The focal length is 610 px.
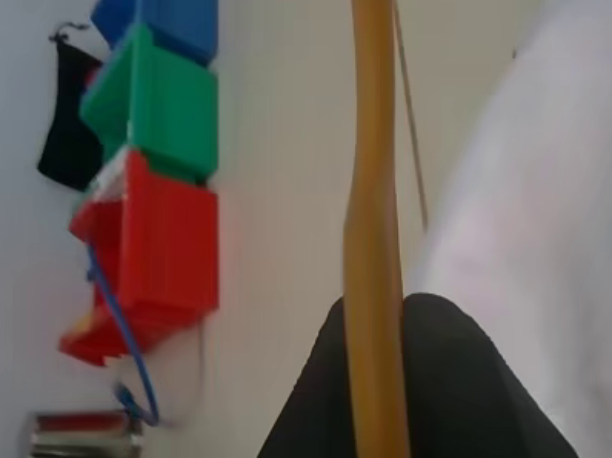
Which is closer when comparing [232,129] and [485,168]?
[485,168]

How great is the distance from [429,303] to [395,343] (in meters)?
0.019

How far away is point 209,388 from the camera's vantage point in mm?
466

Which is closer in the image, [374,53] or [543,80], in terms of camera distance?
[374,53]

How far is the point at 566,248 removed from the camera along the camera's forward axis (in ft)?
0.656

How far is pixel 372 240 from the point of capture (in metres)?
0.066

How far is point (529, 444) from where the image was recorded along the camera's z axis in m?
0.058

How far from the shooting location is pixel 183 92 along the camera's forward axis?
53.7 centimetres

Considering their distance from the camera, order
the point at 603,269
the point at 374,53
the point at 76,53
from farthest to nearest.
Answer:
1. the point at 76,53
2. the point at 603,269
3. the point at 374,53

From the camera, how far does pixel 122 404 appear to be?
23.86 inches

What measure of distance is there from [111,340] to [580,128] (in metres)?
0.451

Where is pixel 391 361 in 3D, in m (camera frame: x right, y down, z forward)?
(0.009, 0.014, 0.062)

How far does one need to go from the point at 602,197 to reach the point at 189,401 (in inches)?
15.09

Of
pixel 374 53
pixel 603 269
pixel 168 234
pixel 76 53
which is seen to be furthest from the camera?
pixel 76 53

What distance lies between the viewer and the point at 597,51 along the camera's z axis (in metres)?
0.192

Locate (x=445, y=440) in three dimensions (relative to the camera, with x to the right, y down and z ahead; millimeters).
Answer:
(14, 22, 60)

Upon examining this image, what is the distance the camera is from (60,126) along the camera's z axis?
68.1cm

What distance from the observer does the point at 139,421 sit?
56.3 cm

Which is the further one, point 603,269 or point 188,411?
point 188,411

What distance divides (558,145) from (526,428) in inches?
6.29

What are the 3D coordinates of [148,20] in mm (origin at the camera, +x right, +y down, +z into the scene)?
(-135, -179, 542)

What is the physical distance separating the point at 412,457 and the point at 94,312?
484 millimetres

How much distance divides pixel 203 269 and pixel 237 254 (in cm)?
3.4
